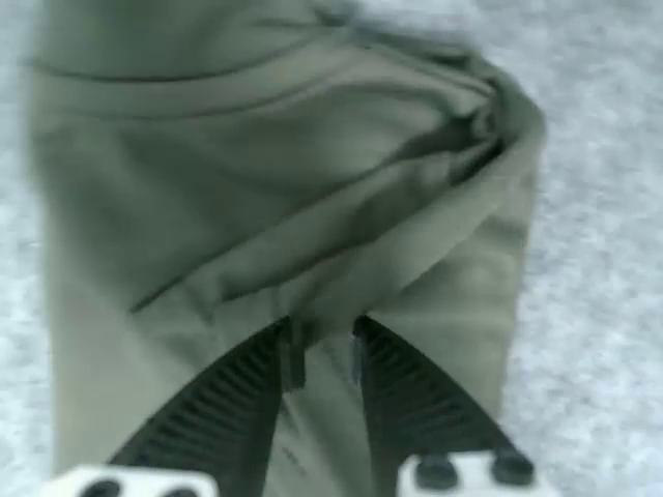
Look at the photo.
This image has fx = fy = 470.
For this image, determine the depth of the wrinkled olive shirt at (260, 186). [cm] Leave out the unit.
12.4

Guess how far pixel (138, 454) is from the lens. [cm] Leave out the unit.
8.1

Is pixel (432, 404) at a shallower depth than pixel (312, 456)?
Yes.

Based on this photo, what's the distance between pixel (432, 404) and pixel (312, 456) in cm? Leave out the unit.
6.9

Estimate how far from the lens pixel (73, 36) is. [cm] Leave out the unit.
11.8

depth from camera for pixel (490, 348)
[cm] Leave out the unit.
13.6

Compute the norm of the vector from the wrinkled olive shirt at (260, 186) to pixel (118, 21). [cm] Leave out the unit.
5.2

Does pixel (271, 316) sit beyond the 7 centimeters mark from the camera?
Yes.

